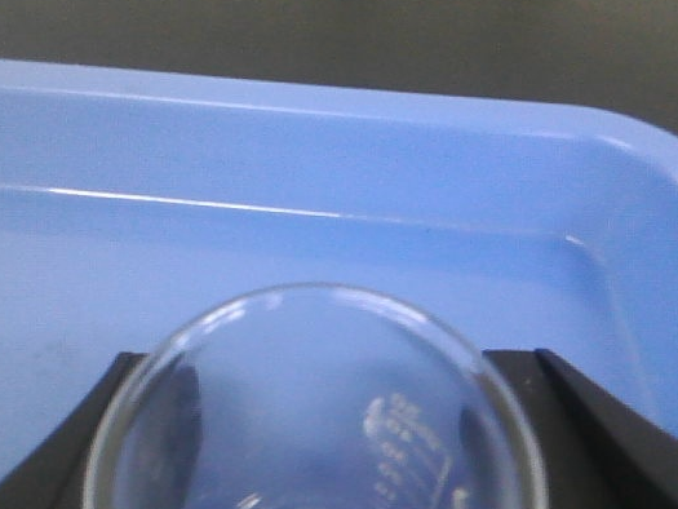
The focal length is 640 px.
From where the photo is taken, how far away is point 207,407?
0.11 m

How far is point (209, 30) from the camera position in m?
0.26

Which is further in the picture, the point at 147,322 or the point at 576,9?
the point at 576,9

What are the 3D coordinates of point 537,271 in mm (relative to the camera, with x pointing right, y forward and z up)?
(57, 185, -5)

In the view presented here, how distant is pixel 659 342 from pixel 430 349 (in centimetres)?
9.4

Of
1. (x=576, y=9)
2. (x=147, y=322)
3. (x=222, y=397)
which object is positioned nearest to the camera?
(x=222, y=397)

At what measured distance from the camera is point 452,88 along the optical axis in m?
0.24

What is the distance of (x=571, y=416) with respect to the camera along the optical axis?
9.1 cm

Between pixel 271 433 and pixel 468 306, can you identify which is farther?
pixel 468 306

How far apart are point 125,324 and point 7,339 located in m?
0.03

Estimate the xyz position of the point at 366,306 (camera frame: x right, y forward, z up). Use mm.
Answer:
(4, 104, -8)

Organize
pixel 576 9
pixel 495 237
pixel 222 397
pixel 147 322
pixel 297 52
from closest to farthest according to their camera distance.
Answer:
pixel 222 397 → pixel 147 322 → pixel 495 237 → pixel 297 52 → pixel 576 9

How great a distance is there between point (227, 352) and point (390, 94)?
0.308 ft

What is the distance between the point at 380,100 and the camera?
0.559 feet

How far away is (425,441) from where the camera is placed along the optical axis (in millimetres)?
107

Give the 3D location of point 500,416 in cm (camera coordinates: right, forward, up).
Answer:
(2.2, 8.7, -2.2)

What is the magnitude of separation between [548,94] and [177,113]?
0.14 meters

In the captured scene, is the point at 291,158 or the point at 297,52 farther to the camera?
the point at 297,52

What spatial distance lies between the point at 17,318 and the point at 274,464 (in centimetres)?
9.1

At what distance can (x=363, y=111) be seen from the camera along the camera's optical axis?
0.553 ft

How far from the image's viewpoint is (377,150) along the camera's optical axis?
0.575 feet

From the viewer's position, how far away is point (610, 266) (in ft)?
0.60

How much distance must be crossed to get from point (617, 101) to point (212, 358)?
0.650 feet
